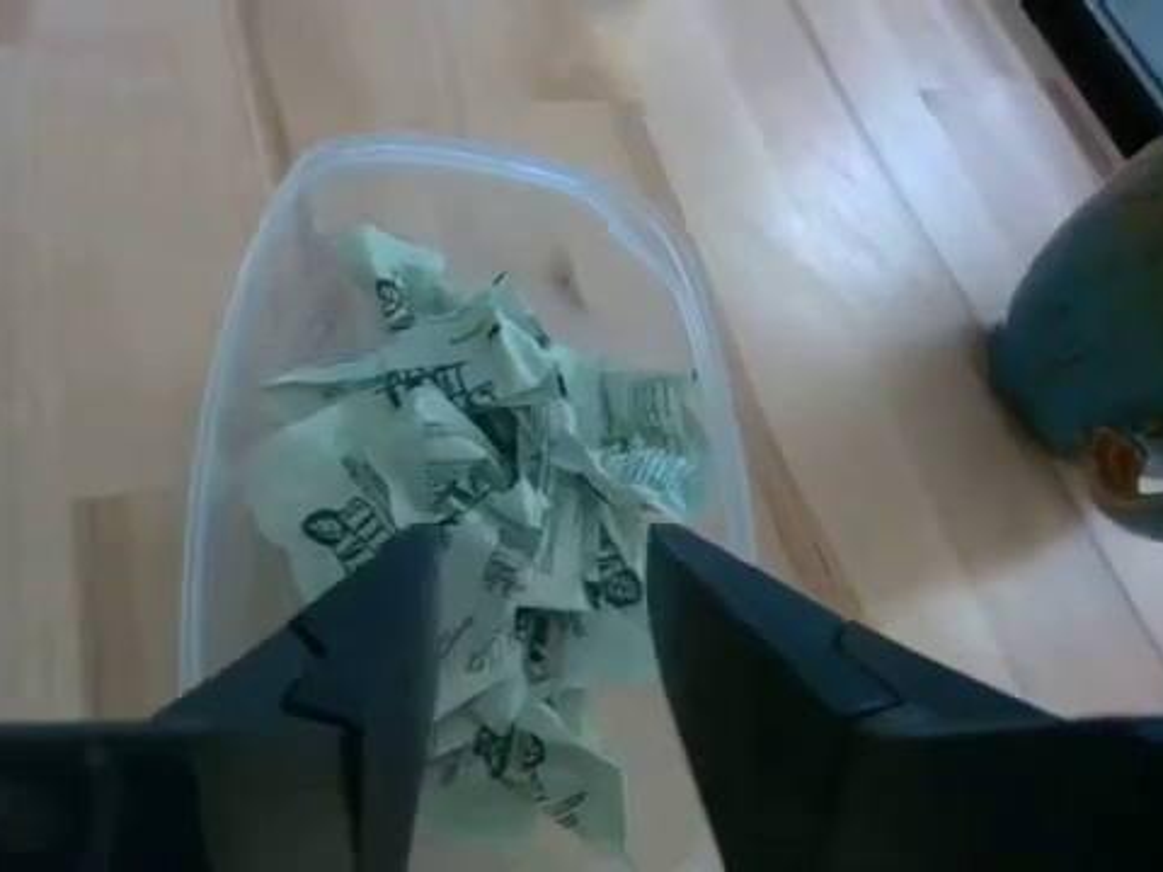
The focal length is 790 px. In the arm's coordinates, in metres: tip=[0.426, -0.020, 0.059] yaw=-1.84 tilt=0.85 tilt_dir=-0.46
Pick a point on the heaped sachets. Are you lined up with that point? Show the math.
Heaped sachets: at (480, 495)
Going straight down, the gripper lands at: (498, 633)
Gap right in the image: about -0.006 m
Gap up in the image: about 0.022 m
Image right, in the arm's axes = (cos(yaw), sin(yaw)) = (cos(-1.84), sin(-1.84)) = (-0.266, -0.964)
Image up, in the arm's axes = (-sin(yaw), cos(yaw)) = (0.964, -0.266)
Move = gap right * image right + gap up * image up = -0.006 * (-0.266, -0.964) + 0.022 * (0.964, -0.266) = (0.023, 0.000) m
Target = tip + move = (0.426, -0.020) + (0.023, 0.000) = (0.449, -0.020) m
Distance to move = sqrt(0.023^2 + 0.000^2) = 0.023 m
Lined up (within 0.02 m)? 0.023 >= 0.02, so no
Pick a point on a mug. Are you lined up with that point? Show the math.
Mug: at (1147, 318)
Going straight down, the gripper lands at: (498, 633)
Gap right in the image: about 0.161 m
Gap up in the image: about 0.081 m
Image right, in the arm's axes = (cos(yaw), sin(yaw)) = (cos(-1.84), sin(-1.84)) = (-0.266, -0.964)
Image up, in the arm's axes = (-sin(yaw), cos(yaw)) = (0.964, -0.266)
Move = gap right * image right + gap up * image up = 0.161 * (-0.266, -0.964) + 0.081 * (0.964, -0.266) = (0.035, -0.177) m
Target = tip + move = (0.426, -0.020) + (0.035, -0.177) = (0.461, -0.197) m
Distance to move = sqrt(0.035^2 + (-0.177)^2) = 0.180 m
Lined up (within 0.02 m)? 0.180 >= 0.02, so no
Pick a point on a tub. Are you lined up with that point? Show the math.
Tub: at (238, 364)
Going straight down, the gripper lands at: (498, 633)
Gap right in the image: about -0.056 m
Gap up in the image: about 0.064 m
Image right, in the arm's axes = (cos(yaw), sin(yaw)) = (cos(-1.84), sin(-1.84)) = (-0.266, -0.964)
Image up, in the arm's axes = (-sin(yaw), cos(yaw)) = (0.964, -0.266)
Move = gap right * image right + gap up * image up = -0.056 * (-0.266, -0.964) + 0.064 * (0.964, -0.266) = (0.077, 0.037) m
Target = tip + move = (0.426, -0.020) + (0.077, 0.037) = (0.503, 0.017) m
Distance to move = sqrt(0.077^2 + 0.037^2) = 0.085 m
Lined up (within 0.02 m)? 0.085 >= 0.02, so no
